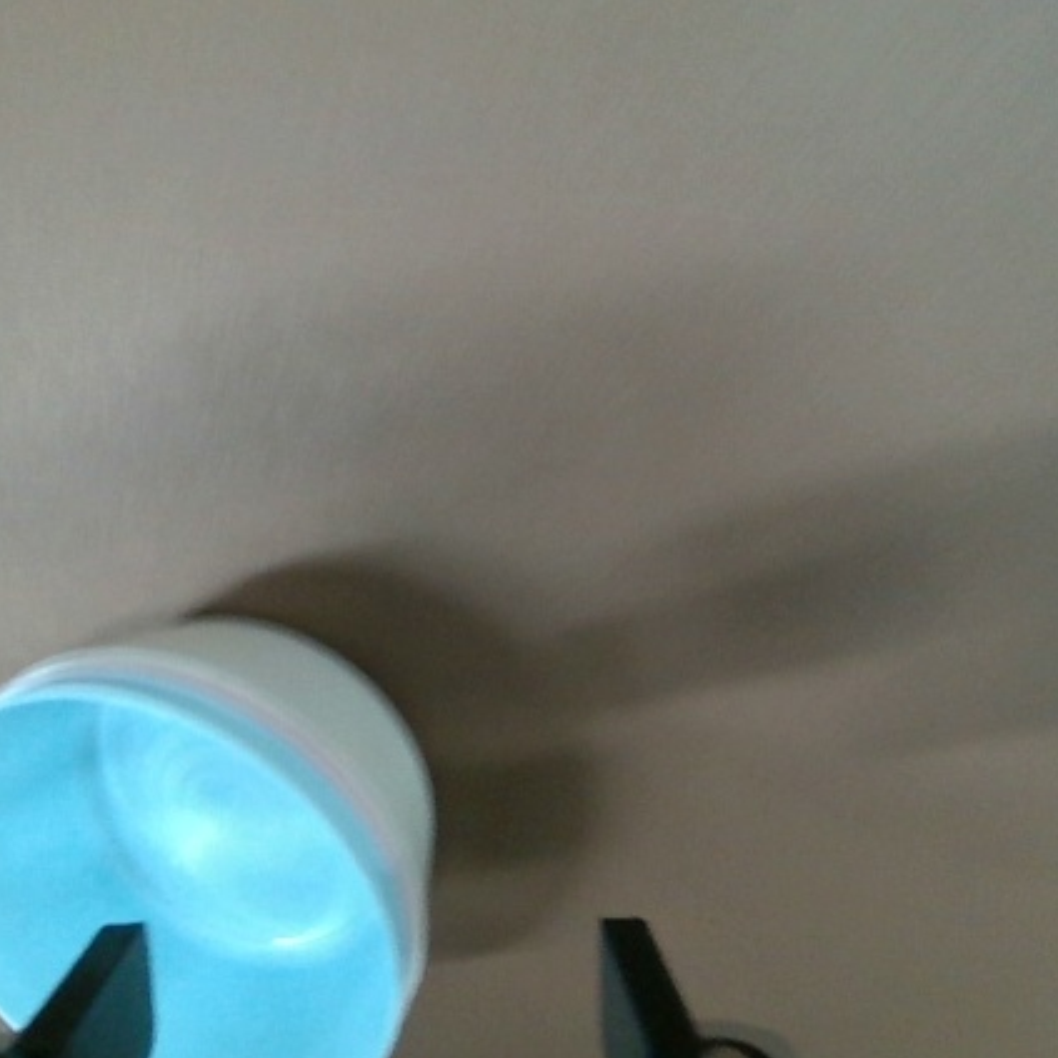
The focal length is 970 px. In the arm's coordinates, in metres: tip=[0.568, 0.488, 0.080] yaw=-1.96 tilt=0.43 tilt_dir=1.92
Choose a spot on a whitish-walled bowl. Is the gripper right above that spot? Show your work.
Whitish-walled bowl: at (373, 749)
Spot straight below the gripper: (414, 880)
Error right in the image ~ -0.018 m
Error up in the image ~ 0.011 m
Image right, in the arm's axes = (cos(yaw), sin(yaw)) = (cos(-1.96), sin(-1.96)) = (-0.379, -0.925)
Image up, in the arm's axes = (-sin(yaw), cos(yaw)) = (0.925, -0.379)
Move = error right * image right + error up * image up = -0.018 * (-0.379, -0.925) + 0.011 * (0.925, -0.379) = (0.017, 0.012) m
Target = tip + move = (0.568, 0.488) + (0.017, 0.012) = (0.585, 0.500) m
Length of the move = sqrt(0.017**2 + 0.012**2) = 0.021 m
Lined up (within 0.02 m)? 0.021 >= 0.02, so no
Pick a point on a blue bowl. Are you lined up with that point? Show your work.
Blue bowl: at (171, 911)
Spot straight below the gripper: (414, 880)
Error right in the image ~ -0.074 m
Error up in the image ~ -0.047 m
Image right, in the arm's axes = (cos(yaw), sin(yaw)) = (cos(-1.96), sin(-1.96)) = (-0.379, -0.925)
Image up, in the arm's axes = (-sin(yaw), cos(yaw)) = (0.925, -0.379)
Move = error right * image right + error up * image up = -0.074 * (-0.379, -0.925) + (-0.047) * (0.925, -0.379) = (-0.015, 0.086) m
Target = tip + move = (0.568, 0.488) + (-0.015, 0.086) = (0.553, 0.574) m
Length of the move = sqrt((-0.015)**2 + 0.086**2) = 0.087 m
Lined up (within 0.02 m)? 0.087 >= 0.02, so no
